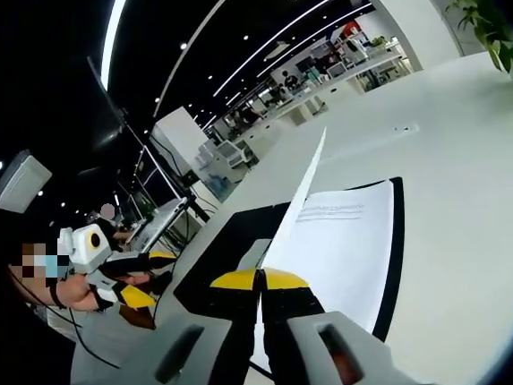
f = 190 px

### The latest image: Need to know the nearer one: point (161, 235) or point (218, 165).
point (161, 235)

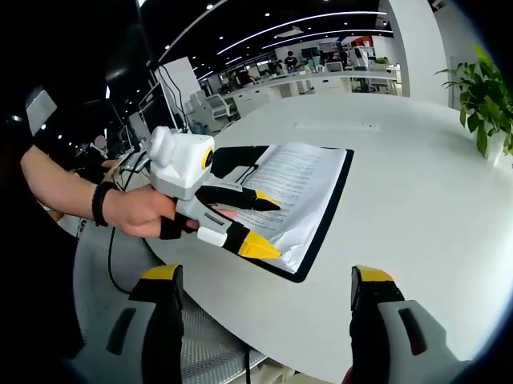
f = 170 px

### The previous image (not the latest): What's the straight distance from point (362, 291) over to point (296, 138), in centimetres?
approximately 80.1 centimeters

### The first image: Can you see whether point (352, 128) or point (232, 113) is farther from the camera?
point (232, 113)

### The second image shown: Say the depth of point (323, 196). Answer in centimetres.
approximately 26.8 centimeters

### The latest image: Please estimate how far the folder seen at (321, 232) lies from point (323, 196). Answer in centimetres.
approximately 6.7 centimeters

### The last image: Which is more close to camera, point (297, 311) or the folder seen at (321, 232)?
point (297, 311)

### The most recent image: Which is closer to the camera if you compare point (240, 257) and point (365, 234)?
point (365, 234)

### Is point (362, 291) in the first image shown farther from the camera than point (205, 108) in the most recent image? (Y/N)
N

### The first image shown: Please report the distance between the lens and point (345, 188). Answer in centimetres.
approximately 33.1 centimeters

